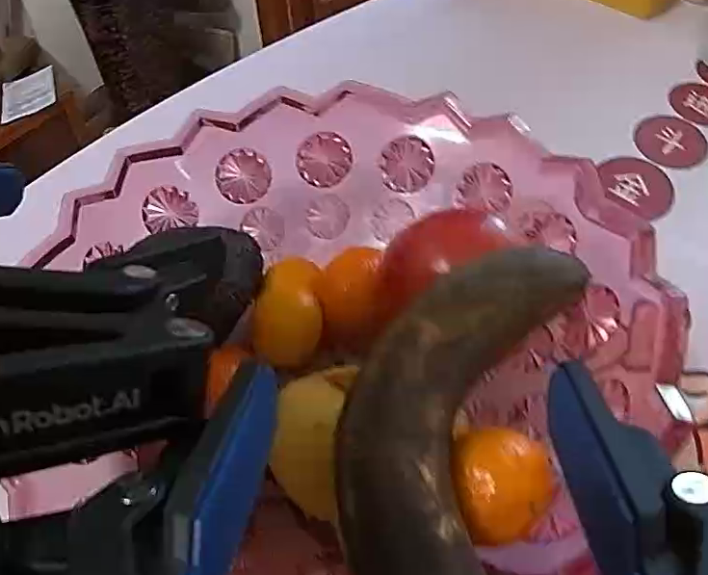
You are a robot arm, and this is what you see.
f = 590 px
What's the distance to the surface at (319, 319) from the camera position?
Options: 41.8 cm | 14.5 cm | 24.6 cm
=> 24.6 cm
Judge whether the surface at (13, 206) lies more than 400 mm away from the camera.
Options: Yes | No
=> No
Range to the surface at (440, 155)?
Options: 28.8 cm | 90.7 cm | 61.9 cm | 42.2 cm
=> 28.8 cm
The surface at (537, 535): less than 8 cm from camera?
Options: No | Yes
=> No
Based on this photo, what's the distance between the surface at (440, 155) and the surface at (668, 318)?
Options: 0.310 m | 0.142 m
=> 0.142 m
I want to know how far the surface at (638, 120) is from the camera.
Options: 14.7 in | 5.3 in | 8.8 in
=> 14.7 in
